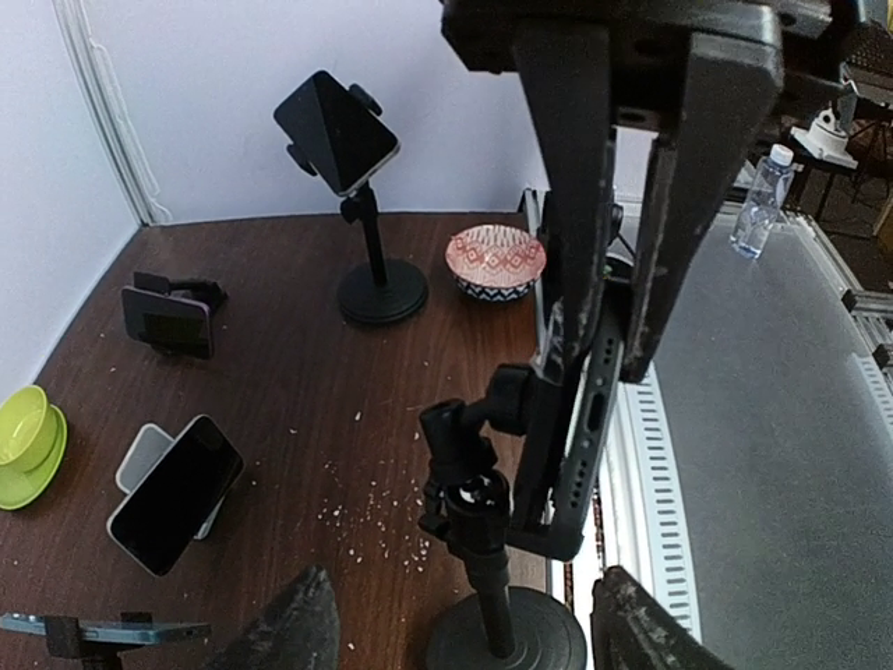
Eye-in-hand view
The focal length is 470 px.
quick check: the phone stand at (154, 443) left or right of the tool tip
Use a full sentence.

In this image, the phone stand at (154, 443) sits on the gripper's left.

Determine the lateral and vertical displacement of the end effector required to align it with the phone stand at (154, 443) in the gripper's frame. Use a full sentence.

The sideways and vertical offset from the gripper's axis to the phone stand at (154, 443) is 268 mm left and 128 mm down.

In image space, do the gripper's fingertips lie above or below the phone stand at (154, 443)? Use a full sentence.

In the photo, the gripper's fingertips are below the phone stand at (154, 443).

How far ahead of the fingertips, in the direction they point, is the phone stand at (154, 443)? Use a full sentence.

To be level with the phone stand at (154, 443), the gripper must still advance 213 mm.

